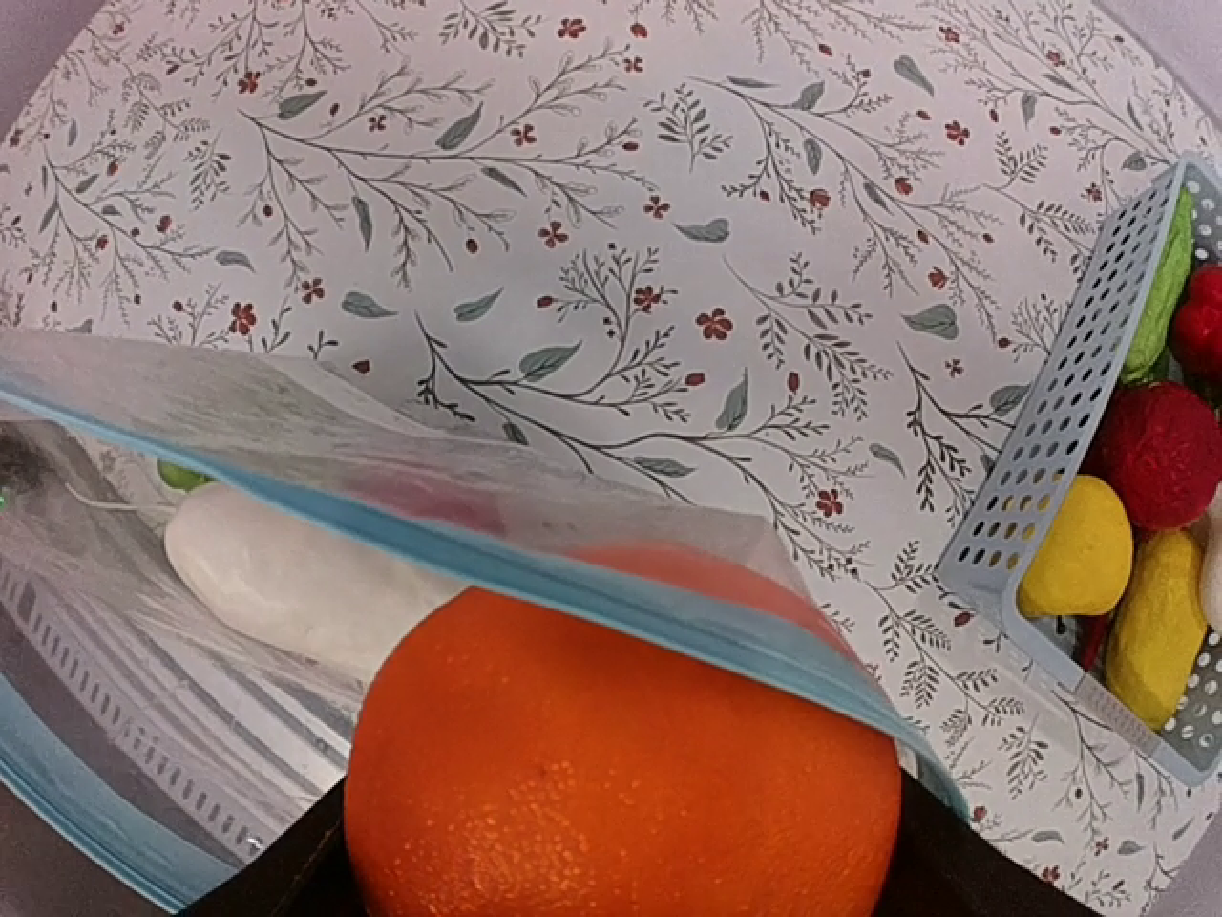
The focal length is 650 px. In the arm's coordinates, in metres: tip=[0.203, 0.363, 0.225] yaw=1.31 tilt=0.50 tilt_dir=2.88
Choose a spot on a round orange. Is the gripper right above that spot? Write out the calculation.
Round orange: at (554, 765)
Spot straight below the gripper: (620, 590)
Gap right in the picture ≈ -0.006 m
Gap up in the picture ≈ 0.019 m, after correcting for the viewing angle (in raw pixels, the point is below the landing spot)
Picture right, in the arm's axes = (cos(yaw), sin(yaw)) = (cos(1.31), sin(1.31)) = (0.258, 0.966)
Picture up, in the arm's axes = (-sin(yaw), cos(yaw)) = (-0.966, 0.258)
Move = gap right * picture right + gap up * picture up = -0.006 * (0.258, 0.966) + 0.019 * (-0.966, 0.258) = (-0.020, -0.001) m
New position = tip + move = (0.203, 0.363) + (-0.020, -0.001) = (0.183, 0.362) m
Length of the move = sqrt((-0.020)^2 + (-0.001)^2) = 0.02002 m
Lined up (within 0.02 m)? 0.02002 >= 0.02, so no
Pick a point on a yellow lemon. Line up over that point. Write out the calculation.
Yellow lemon: at (1079, 572)
Spot straight below the gripper: (620, 590)
Gap right in the picture ≈ 0.202 m
Gap up in the picture ≈ 0.003 m
Picture right, in the arm's axes = (cos(yaw), sin(yaw)) = (cos(1.31), sin(1.31)) = (0.258, 0.966)
Picture up, in the arm's axes = (-sin(yaw), cos(yaw)) = (-0.966, 0.258)
Move = gap right * picture right + gap up * picture up = 0.202 * (0.258, 0.966) + 0.003 * (-0.966, 0.258) = (0.049, 0.196) m
New position = tip + move = (0.203, 0.363) + (0.049, 0.196) = (0.252, 0.559) m
Length of the move = sqrt(0.049^2 + 0.196^2) = 0.202 m
Already lined up (within 0.02 m)? 0.202 >= 0.02, so no
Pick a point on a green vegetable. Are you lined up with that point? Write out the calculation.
Green vegetable: at (1148, 344)
Spot straight below the gripper: (620, 590)
Gap right in the picture ≈ 0.273 m
Gap up in the picture ≈ 0.110 m
Picture right, in the arm's axes = (cos(yaw), sin(yaw)) = (cos(1.31), sin(1.31)) = (0.258, 0.966)
Picture up, in the arm's axes = (-sin(yaw), cos(yaw)) = (-0.966, 0.258)
Move = gap right * picture right + gap up * picture up = 0.273 * (0.258, 0.966) + 0.110 * (-0.966, 0.258) = (-0.036, 0.292) m
New position = tip + move = (0.203, 0.363) + (-0.036, 0.292) = (0.167, 0.655) m
Length of the move = sqrt((-0.036)^2 + 0.292^2) = 0.294 m
Lined up (within 0.02 m)? 0.294 >= 0.02, so no
